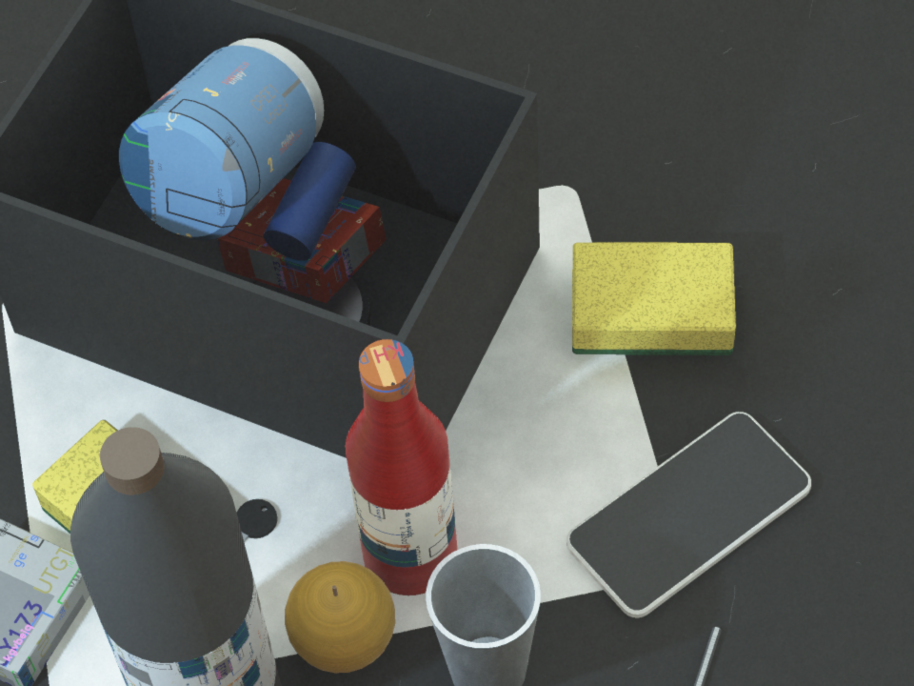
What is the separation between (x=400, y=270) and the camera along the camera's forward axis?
158.1 cm

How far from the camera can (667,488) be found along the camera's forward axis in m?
1.48

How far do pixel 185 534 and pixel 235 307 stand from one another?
24.1cm

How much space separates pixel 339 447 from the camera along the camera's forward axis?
1.50 metres

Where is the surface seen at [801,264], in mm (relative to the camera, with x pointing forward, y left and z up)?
(1574, -233, 53)

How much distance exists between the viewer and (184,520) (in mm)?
1190

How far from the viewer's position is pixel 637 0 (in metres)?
1.70

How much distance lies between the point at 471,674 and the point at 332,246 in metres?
0.30

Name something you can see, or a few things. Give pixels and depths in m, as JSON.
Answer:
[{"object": "jar", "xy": [222, 138], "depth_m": 1.405}, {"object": "cup", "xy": [485, 613], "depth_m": 1.412}]

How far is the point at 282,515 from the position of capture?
148.9 cm

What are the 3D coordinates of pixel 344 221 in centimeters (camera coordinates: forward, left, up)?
(152.2, 7.4, 7.9)

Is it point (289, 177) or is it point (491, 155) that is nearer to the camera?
point (491, 155)

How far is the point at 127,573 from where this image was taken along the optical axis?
1.20 m

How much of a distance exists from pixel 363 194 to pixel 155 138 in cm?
23.2

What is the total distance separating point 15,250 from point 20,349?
0.384 ft

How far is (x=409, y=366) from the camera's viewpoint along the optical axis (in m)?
1.27

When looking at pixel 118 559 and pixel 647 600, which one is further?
pixel 647 600

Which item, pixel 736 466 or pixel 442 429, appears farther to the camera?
pixel 736 466
